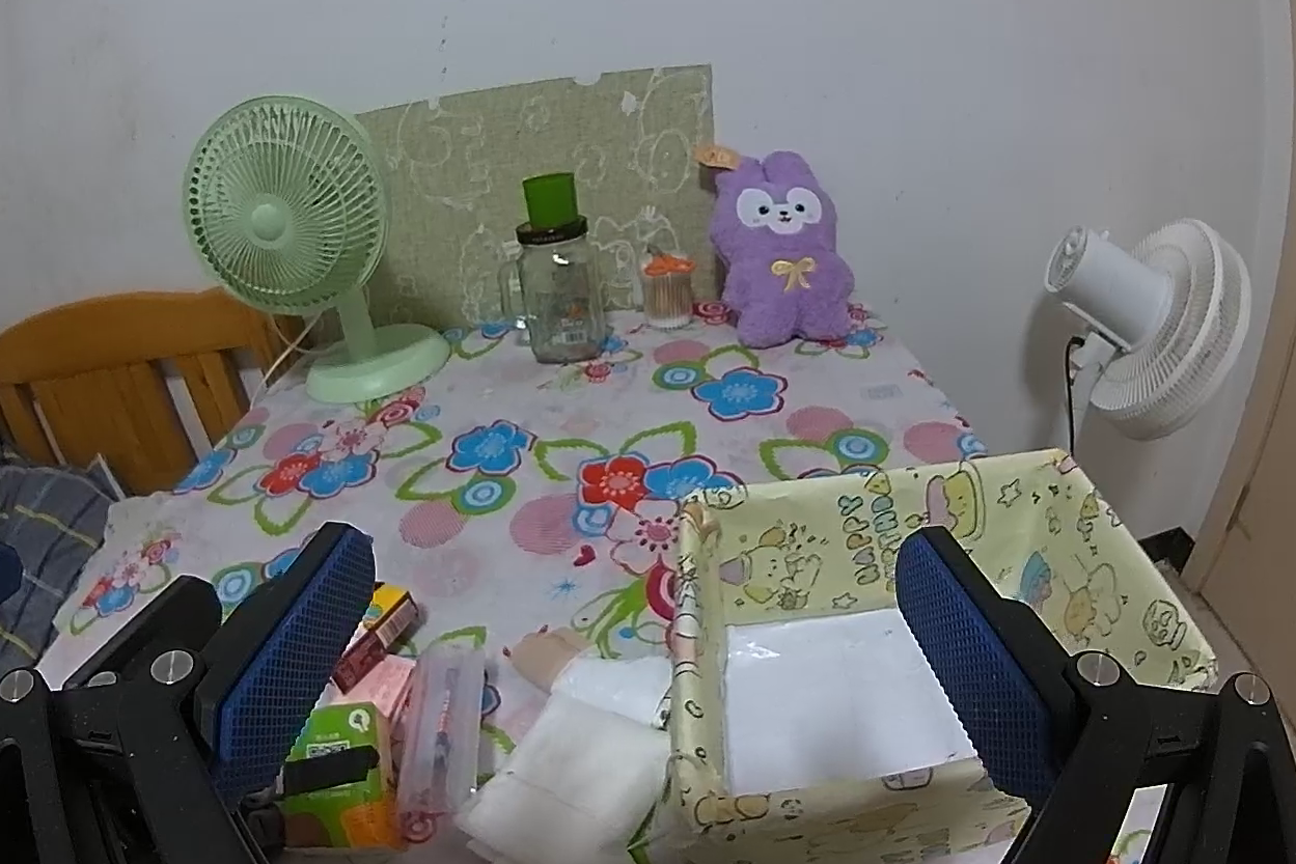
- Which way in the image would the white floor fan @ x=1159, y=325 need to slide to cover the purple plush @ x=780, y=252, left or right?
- left
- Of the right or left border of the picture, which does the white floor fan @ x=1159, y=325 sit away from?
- left
